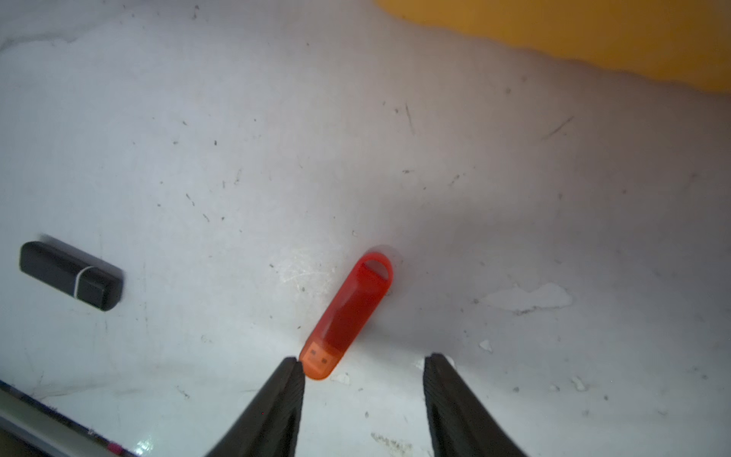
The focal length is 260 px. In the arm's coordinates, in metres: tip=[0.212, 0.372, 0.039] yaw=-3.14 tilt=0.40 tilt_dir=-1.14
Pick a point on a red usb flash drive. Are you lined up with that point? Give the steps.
Red usb flash drive: pixel (348, 312)
Where the gripper would land: (372, 335)
Offset right in the image: about -0.009 m
Offset up in the image: about 0.014 m
Image right, in the arm's axes = (cos(yaw), sin(yaw)) = (cos(-3.14), sin(-3.14)) = (-1.000, -0.002)
Image up, in the arm's axes = (-sin(yaw), cos(yaw)) = (0.002, -1.000)
Move = offset right * image right + offset up * image up = -0.009 * (-1.000, -0.002) + 0.014 * (0.002, -1.000) = (0.009, -0.014) m
New position = tip + move = (0.212, 0.372) + (0.009, -0.014) = (0.221, 0.358) m
Distance to move = sqrt(0.009^2 + (-0.014)^2) = 0.017 m
Lined up (within 0.02 m)? 0.017 < 0.02, so yes
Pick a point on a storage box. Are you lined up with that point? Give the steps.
Storage box: pixel (594, 36)
Where the gripper would land: (372, 335)
Offset right in the image: about 0.078 m
Offset up in the image: about 0.113 m
Image right, in the arm's axes = (cos(yaw), sin(yaw)) = (cos(-3.14), sin(-3.14)) = (-1.000, -0.002)
Image up, in the arm's axes = (-sin(yaw), cos(yaw)) = (0.002, -1.000)
Move = offset right * image right + offset up * image up = 0.078 * (-1.000, -0.002) + 0.113 * (0.002, -1.000) = (-0.078, -0.113) m
New position = tip + move = (0.212, 0.372) + (-0.078, -0.113) = (0.134, 0.259) m
Distance to move = sqrt((-0.078)^2 + (-0.113)^2) = 0.137 m
Lined up (within 0.02 m)? 0.137 >= 0.02, so no
